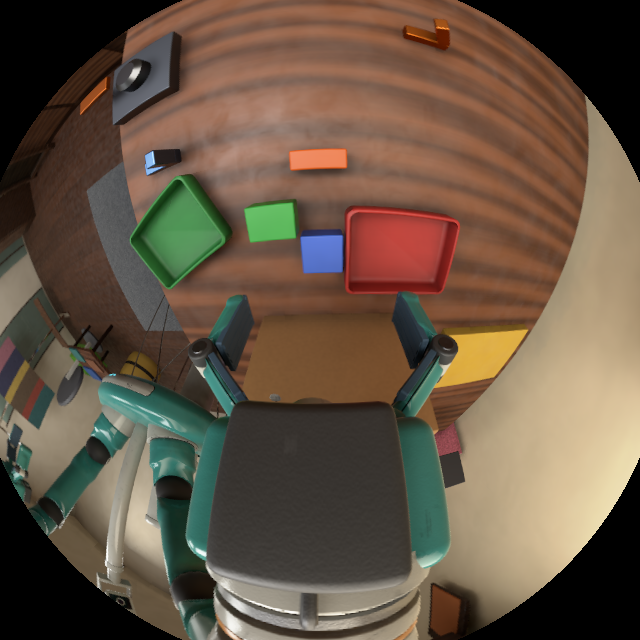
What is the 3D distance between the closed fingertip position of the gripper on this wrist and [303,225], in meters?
0.128

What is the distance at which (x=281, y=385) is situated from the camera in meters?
0.211

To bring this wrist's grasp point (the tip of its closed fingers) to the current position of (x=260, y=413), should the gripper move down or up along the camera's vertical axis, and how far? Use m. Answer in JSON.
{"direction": "down", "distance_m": 0.026}

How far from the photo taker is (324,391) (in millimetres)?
204

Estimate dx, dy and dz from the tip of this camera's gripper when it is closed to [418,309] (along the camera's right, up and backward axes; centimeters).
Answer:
(5.4, -0.3, 2.6)

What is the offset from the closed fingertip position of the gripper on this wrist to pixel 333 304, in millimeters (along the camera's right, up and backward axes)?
(17, 13, -152)

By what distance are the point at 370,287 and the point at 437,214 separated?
0.392 ft

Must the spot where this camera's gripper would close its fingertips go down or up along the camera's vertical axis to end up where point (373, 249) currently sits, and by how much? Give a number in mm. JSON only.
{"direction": "up", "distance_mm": 73}

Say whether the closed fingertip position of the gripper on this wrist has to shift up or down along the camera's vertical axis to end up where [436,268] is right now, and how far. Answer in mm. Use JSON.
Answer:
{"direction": "up", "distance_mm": 59}

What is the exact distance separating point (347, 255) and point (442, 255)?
12.6 cm

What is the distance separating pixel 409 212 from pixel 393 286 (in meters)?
0.097

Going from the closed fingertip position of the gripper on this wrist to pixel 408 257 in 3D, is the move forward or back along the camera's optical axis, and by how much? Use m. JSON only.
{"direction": "forward", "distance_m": 0.098}

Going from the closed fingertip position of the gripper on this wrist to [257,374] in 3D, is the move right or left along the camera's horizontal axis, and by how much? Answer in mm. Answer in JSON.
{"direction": "left", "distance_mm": 71}

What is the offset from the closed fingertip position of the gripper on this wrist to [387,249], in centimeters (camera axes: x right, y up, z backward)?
(7.8, 7.4, -9.3)

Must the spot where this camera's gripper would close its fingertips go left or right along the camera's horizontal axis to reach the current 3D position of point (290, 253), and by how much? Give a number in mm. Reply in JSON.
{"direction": "left", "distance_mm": 37}

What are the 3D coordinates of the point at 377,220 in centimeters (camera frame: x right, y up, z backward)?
(6.3, 10.9, -20.7)

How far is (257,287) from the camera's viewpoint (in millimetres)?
271

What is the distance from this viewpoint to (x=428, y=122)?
12.8cm

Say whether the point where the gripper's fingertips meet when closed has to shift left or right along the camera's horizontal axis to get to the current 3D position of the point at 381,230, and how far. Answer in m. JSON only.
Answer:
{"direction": "right", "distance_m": 0.068}

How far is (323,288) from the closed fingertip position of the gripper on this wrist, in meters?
0.139
